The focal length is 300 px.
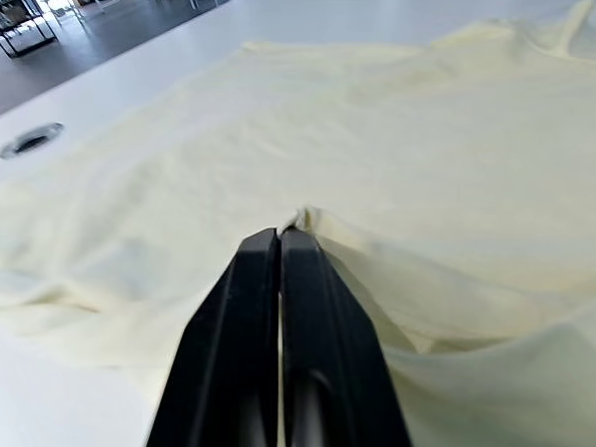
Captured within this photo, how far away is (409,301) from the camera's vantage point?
0.091 metres

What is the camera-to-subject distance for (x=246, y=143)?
0.228 m

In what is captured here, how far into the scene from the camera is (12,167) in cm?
30.6

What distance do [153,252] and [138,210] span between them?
0.047 meters

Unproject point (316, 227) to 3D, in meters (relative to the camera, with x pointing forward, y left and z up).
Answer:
(0.130, -0.008, -0.002)

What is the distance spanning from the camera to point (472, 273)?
3.77 inches

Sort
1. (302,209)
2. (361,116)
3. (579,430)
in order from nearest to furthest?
(579,430), (302,209), (361,116)

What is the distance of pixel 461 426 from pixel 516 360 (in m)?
0.022

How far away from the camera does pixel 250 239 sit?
0.086 m

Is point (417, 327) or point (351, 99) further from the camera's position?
point (351, 99)

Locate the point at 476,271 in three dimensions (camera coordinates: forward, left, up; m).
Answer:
(0.096, -0.057, -0.015)

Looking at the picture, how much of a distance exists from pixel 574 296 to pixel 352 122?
0.167 metres

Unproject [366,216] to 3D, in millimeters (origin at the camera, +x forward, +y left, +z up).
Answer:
(129, -29, 3)

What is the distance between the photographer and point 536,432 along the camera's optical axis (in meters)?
0.068

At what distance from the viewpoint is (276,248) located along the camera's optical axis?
0.270ft

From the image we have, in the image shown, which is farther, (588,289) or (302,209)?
(302,209)

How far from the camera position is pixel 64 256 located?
0.180m

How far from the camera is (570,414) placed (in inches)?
2.69

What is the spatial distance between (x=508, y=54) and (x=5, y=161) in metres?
0.487

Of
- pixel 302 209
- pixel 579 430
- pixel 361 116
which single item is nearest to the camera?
pixel 579 430

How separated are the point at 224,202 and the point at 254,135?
0.079m
